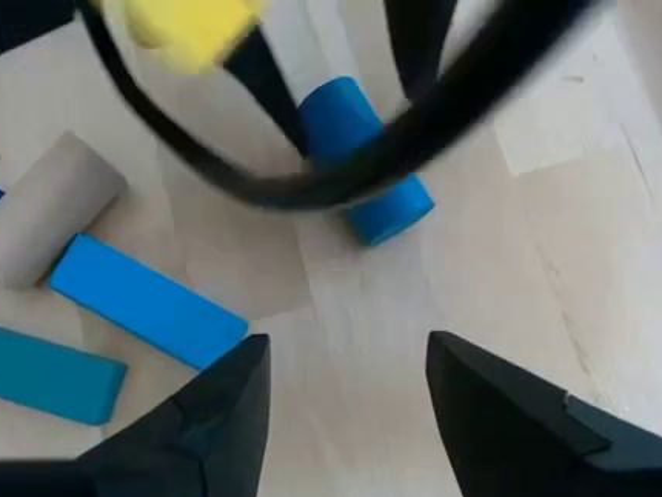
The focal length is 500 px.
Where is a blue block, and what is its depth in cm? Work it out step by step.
Location: (114, 285)
Edges: (133, 333), (163, 277)
Span in the image = √((163 - 133)² + (333 - 277)²) = 64 px
Physical span ≈ 2.4 cm
Depth = focal length × physical span / span in the image = 500 × 2.4 / 64 = 18.8 cm
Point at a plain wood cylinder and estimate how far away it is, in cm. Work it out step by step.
Location: (73, 183)
Edges: (12, 187), (70, 241)
Span in the image = √((70 - 12)² + (241 - 187)²) = 79 px
Physical span ≈ 2.9 cm
Depth = focal length × physical span / span in the image = 500 × 2.9 / 79 = 18.4 cm
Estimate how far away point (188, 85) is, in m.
0.223
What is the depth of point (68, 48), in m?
0.229
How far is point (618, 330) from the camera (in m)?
0.196
